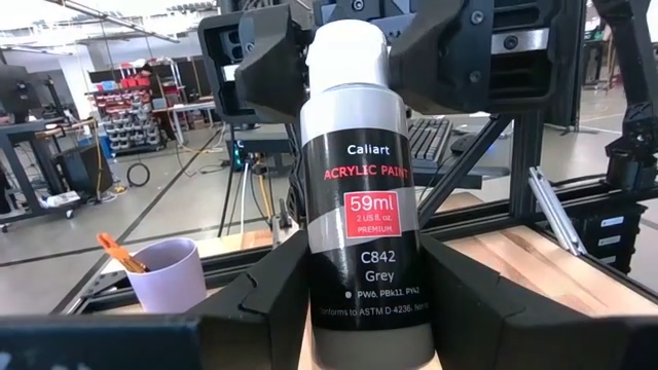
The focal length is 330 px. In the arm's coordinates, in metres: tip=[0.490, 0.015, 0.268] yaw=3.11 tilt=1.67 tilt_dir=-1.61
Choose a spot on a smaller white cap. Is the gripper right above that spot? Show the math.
Smaller white cap: at (348, 52)
Spot straight below the gripper: (362, 246)
Offset right in the picture ≈ 0.004 m
Offset up in the picture ≈ 0.006 m
Picture right, in the arm's axes = (cos(yaw), sin(yaw)) = (cos(3.11), sin(3.11)) = (-1.000, 0.032)
Picture up, in the arm's axes = (-sin(yaw), cos(yaw)) = (-0.032, -1.000)
Move = offset right * picture right + offset up * picture up = 0.004 * (-1.000, 0.032) + 0.006 * (-0.032, -1.000) = (-0.004, -0.006) m
Goal = tip + move = (0.490, 0.015) + (-0.004, -0.006) = (0.486, 0.009) m
Length of the move = sqrt((-0.004)^2 + (-0.006)^2) = 0.007 m
Lined up (within 0.02 m)? 0.007 < 0.02, so yes
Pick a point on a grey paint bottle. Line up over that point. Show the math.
Grey paint bottle: at (368, 299)
Spot straight below the gripper: (362, 246)
Offset right in the picture ≈ -0.001 m
Offset up in the picture ≈ -0.027 m
Picture right, in the arm's axes = (cos(yaw), sin(yaw)) = (cos(3.11), sin(3.11)) = (-1.000, 0.032)
Picture up, in the arm's axes = (-sin(yaw), cos(yaw)) = (-0.032, -1.000)
Move = offset right * picture right + offset up * picture up = -0.001 * (-1.000, 0.032) + (-0.027) * (-0.032, -1.000) = (0.002, 0.027) m
Goal = tip + move = (0.490, 0.015) + (0.002, 0.027) = (0.492, 0.042) m
Length of the move = sqrt(0.002^2 + 0.027^2) = 0.027 m
Lined up before moving (within 0.02 m)? 0.027 >= 0.02, so no
